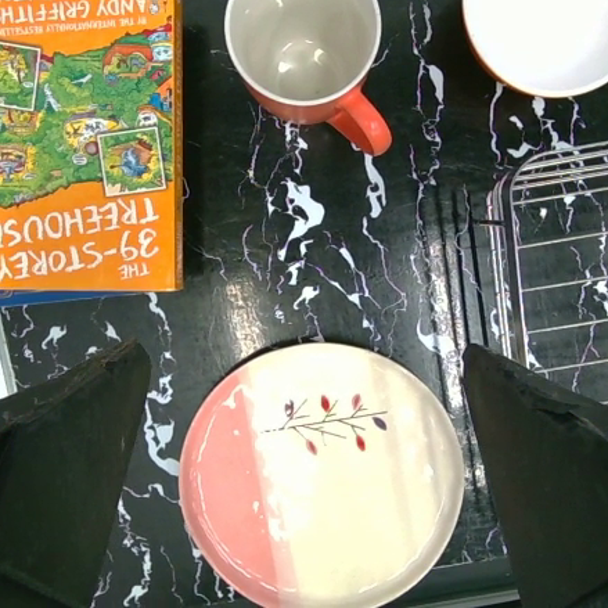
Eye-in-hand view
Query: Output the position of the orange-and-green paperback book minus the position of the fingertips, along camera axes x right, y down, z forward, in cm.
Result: -14.7, -16.2, 17.7
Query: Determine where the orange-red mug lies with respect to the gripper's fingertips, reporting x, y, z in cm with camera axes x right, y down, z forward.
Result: -0.6, -18.5, 19.3
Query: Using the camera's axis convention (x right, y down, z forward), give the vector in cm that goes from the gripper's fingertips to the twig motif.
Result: -1.2, 8.4, 24.8
